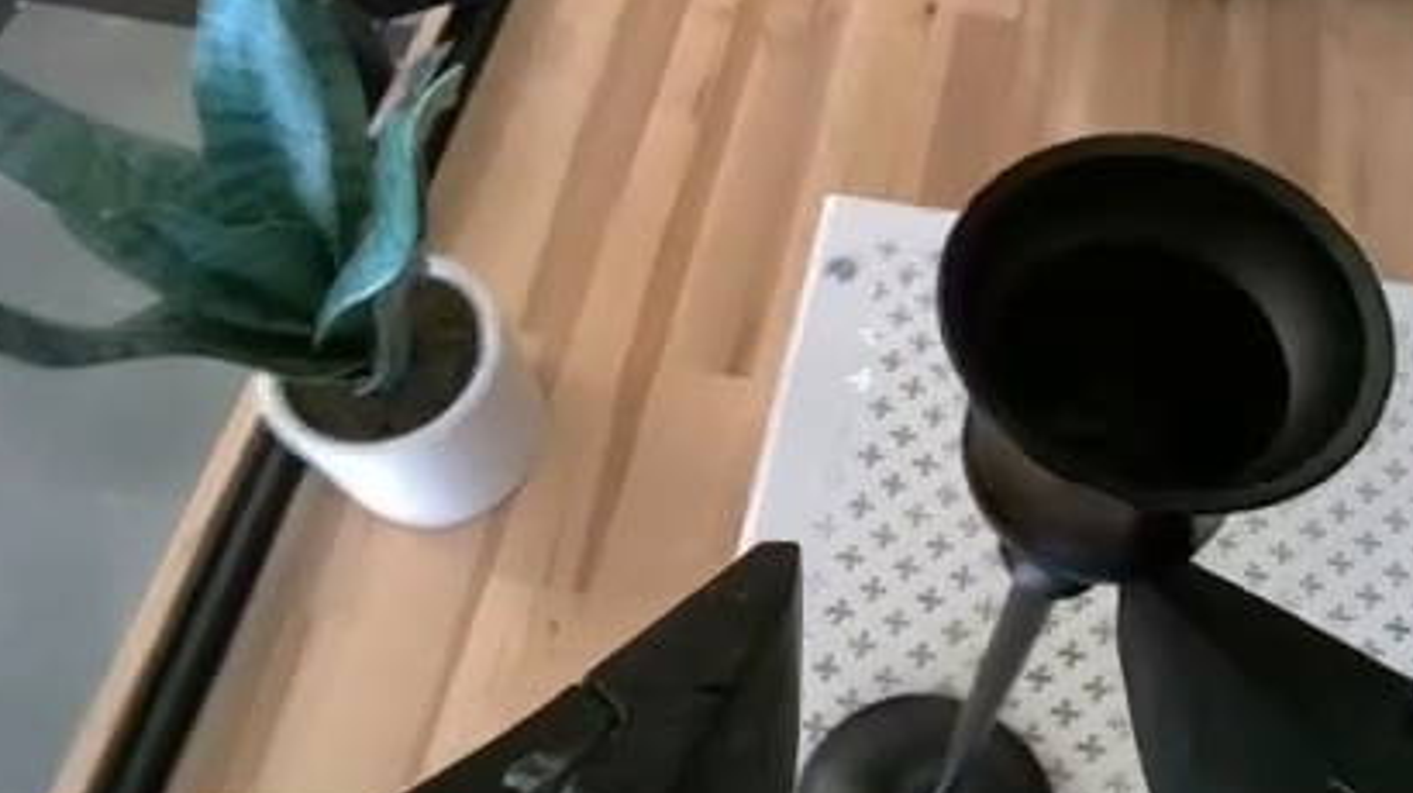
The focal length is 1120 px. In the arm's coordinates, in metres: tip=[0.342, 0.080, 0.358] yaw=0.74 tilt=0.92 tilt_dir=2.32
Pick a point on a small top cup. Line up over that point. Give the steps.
Small top cup: at (1166, 343)
Going straight down, the gripper lands at: (968, 616)
Error right in the picture ≈ 0.017 m
Error up in the picture ≈ 0.017 m
Picture right, in the arm's axes = (cos(yaw), sin(yaw)) = (cos(0.74), sin(0.74)) = (0.738, 0.674)
Picture up, in the arm's axes = (-sin(yaw), cos(yaw)) = (-0.674, 0.738)
Move = error right * picture right + error up * picture up = 0.017 * (0.738, 0.674) + 0.017 * (-0.674, 0.738) = (0.001, 0.024) m
Target = tip + move = (0.342, 0.080) + (0.001, 0.024) = (0.343, 0.104) m
Distance to move = sqrt(0.001^2 + 0.024^2) = 0.024 m
Lined up before moving (within 0.02 m)? 0.024 >= 0.02, so no
